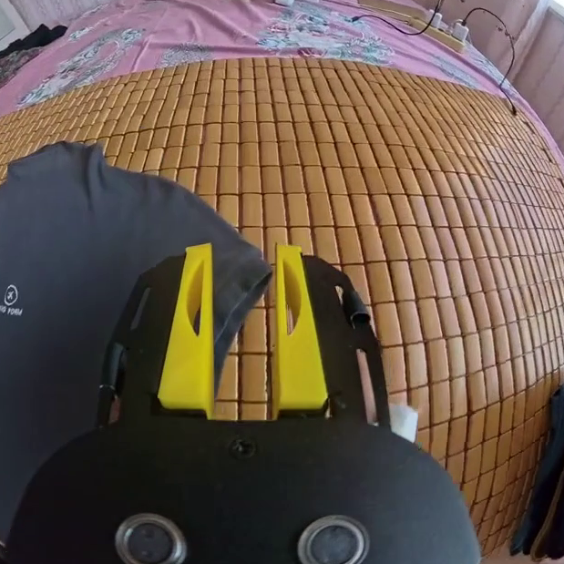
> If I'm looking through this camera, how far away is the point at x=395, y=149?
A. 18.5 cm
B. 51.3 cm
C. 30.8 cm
C
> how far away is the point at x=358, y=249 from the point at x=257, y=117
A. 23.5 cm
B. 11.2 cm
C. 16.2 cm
A
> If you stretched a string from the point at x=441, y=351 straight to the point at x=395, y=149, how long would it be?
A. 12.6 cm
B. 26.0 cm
B
